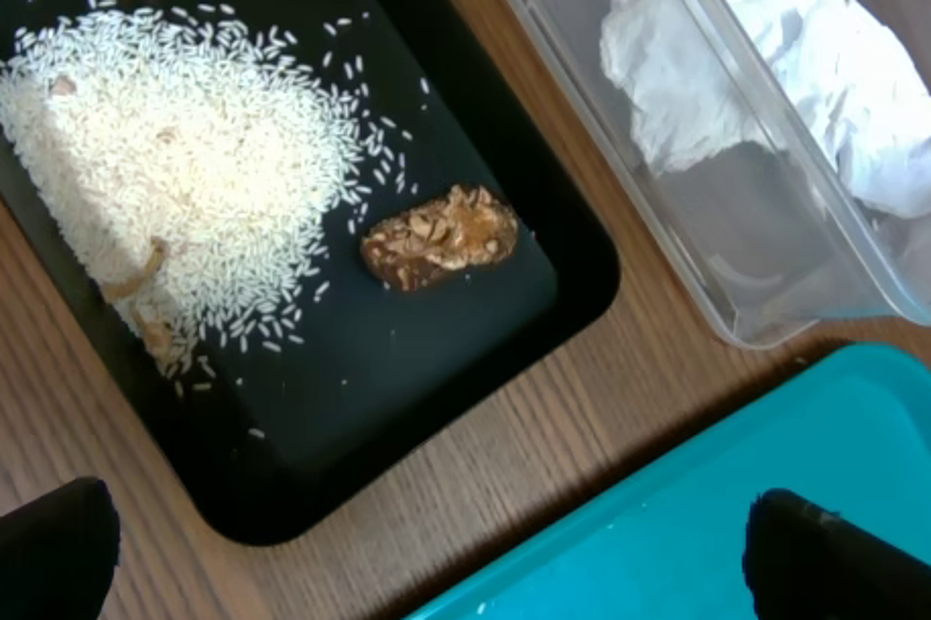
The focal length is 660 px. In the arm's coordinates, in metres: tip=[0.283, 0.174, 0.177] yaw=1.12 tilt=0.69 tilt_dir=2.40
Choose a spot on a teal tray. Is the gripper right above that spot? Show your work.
Teal tray: pixel (840, 464)
Where the gripper would land: (329, 453)
Error right in the picture ≈ 0.244 m
Error up in the picture ≈ -0.005 m
Picture right, in the arm's axes = (cos(yaw), sin(yaw)) = (cos(1.12), sin(1.12)) = (0.436, 0.900)
Picture up, in the arm's axes = (-sin(yaw), cos(yaw)) = (-0.900, 0.436)
Move = error right × picture right + error up × picture up = 0.244 × (0.436, 0.900) + (-0.005) × (-0.900, 0.436) = (0.111, 0.217) m
New position = tip + move = (0.283, 0.174) + (0.111, 0.217) = (0.394, 0.391) m
Length of the move = √(0.111² + 0.217²) = 0.244 m
Lined up (within 0.02 m)? 0.244 ≥ 0.02, so no
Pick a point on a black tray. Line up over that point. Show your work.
Black tray: pixel (576, 291)
Where the gripper would land: (329, 453)
Error right in the picture ≈ 0.104 m
Error up in the picture ≈ 0.070 m
Picture right, in the arm's axes = (cos(yaw), sin(yaw)) = (cos(1.12), sin(1.12)) = (0.436, 0.900)
Picture up, in the arm's axes = (-sin(yaw), cos(yaw)) = (-0.900, 0.436)
Move = error right × picture right + error up × picture up = 0.104 × (0.436, 0.900) + 0.070 × (-0.900, 0.436) = (-0.018, 0.124) m
New position = tip + move = (0.283, 0.174) + (-0.018, 0.124) = (0.265, 0.298) m
Length of the move = √((-0.018)² + 0.124²) = 0.125 m
Lined up before the move (within 0.02 m)? 0.125 ≥ 0.02, so no
